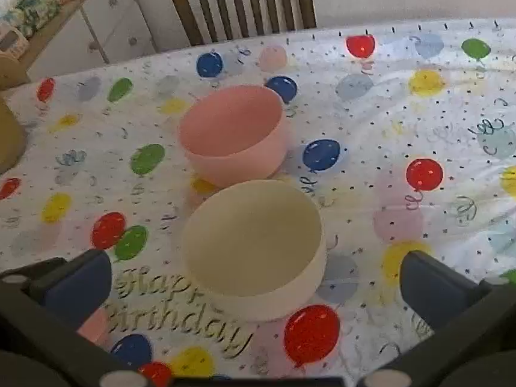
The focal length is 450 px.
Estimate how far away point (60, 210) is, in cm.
49.1
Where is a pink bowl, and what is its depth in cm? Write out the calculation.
Pixel: (235, 134)
Edge pixels: (181, 147), (287, 123)
Apparent size = sqrt((287 - 181)**2 + (147 - 123)**2) = 109 px
Physical size ~ 11.0 cm
Depth = focal length * physical size / apparent size = 450 * 11.0 / 109 = 45.4 cm
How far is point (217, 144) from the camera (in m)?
0.48
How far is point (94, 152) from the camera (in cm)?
55.3
